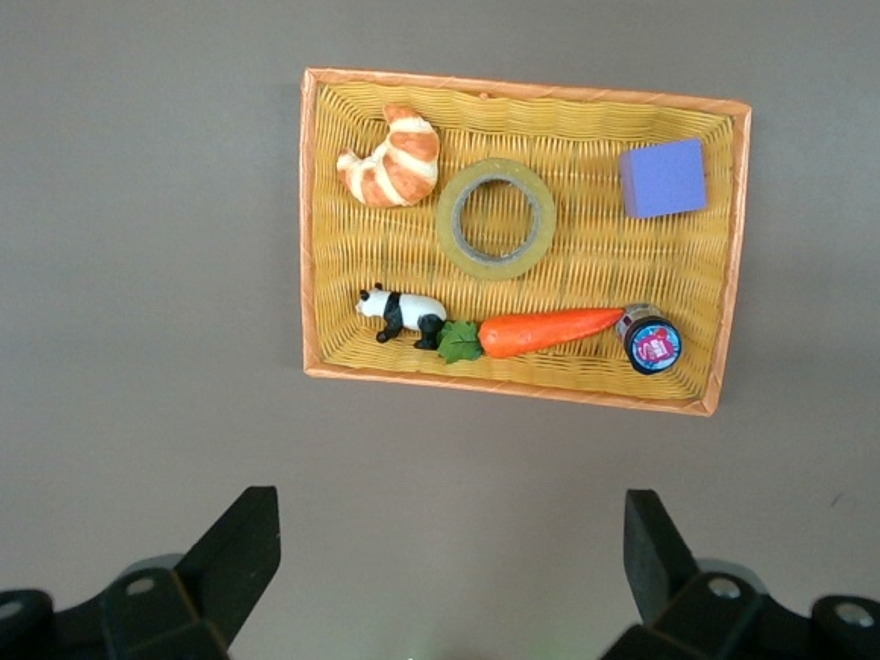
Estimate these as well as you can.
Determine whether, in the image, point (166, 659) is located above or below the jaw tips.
below
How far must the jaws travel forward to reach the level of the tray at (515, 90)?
36.9 centimeters
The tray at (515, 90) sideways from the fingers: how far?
right by 3.3 centimeters
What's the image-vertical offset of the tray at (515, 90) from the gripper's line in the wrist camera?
up by 21.6 centimeters
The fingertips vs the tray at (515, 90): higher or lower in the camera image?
lower
